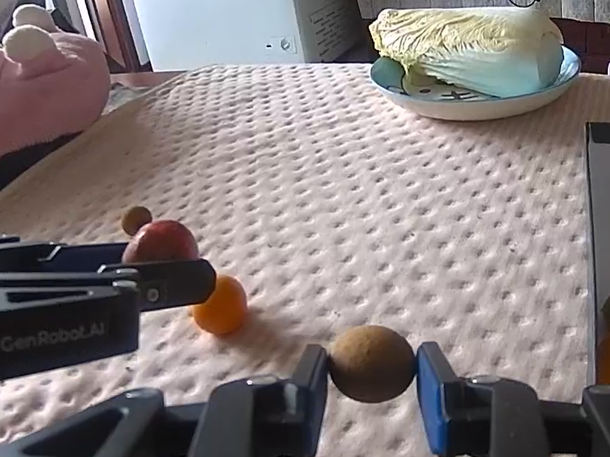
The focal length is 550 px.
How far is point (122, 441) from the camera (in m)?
0.069
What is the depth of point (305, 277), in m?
0.330
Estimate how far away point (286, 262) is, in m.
0.347
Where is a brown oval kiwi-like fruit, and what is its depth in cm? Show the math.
Pixel: (373, 360)
Edge pixels: (372, 326), (372, 402)
Size in the image = 402 − 326 = 76 px
True size ≈ 1.9 cm
Distance = focal length × true size ÷ size in the image = 550 × 1.9 ÷ 76 = 13.8 cm
